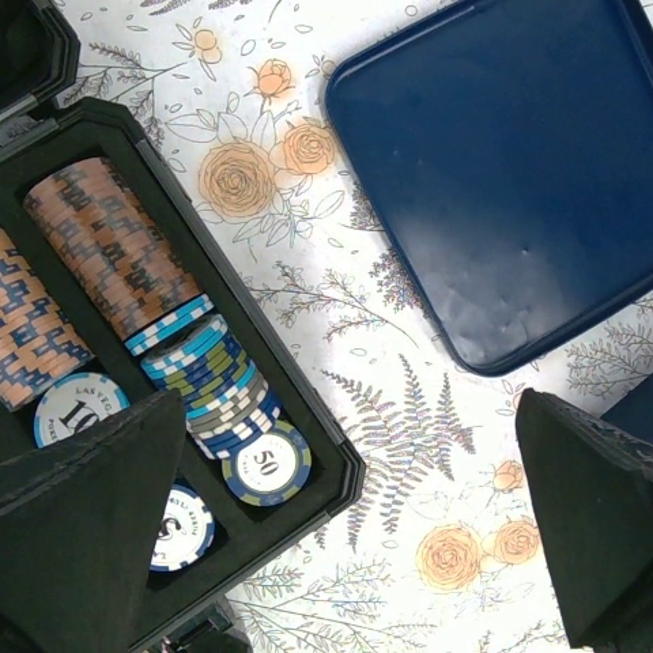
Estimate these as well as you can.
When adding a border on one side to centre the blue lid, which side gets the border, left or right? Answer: right
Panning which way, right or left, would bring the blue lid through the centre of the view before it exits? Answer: right
